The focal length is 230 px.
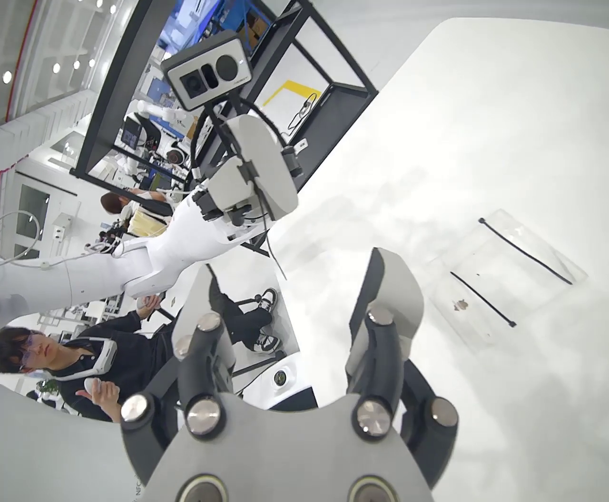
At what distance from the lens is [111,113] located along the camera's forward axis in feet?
2.308

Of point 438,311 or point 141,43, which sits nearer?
point 438,311

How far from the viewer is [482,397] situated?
20.5 centimetres

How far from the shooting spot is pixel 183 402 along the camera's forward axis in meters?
0.061

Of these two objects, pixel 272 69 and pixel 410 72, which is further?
pixel 272 69

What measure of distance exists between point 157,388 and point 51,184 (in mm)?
5471

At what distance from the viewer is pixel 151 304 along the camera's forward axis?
1240mm

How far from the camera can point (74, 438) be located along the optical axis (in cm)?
27.8

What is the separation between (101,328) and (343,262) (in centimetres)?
140.4

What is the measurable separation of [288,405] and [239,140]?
70.1 centimetres

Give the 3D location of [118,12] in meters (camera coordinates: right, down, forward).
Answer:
(-2.916, -3.782, 3.248)

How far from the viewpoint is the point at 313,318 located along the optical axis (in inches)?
15.84

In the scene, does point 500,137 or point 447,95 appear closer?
point 500,137

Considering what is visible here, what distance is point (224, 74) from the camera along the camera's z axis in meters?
0.186

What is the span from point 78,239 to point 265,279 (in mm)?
4349

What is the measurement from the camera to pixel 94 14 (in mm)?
3140

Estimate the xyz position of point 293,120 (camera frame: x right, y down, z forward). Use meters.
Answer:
(-0.049, -1.248, 2.280)

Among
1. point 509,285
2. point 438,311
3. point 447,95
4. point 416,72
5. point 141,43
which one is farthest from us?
point 141,43

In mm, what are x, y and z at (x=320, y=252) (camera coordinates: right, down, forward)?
(43, 17, 443)

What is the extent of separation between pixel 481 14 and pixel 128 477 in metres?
2.151

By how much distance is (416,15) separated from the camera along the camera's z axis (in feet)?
4.749

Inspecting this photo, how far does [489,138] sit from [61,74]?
5690 mm

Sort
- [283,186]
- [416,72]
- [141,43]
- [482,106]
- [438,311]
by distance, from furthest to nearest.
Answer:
[141,43]
[416,72]
[482,106]
[438,311]
[283,186]
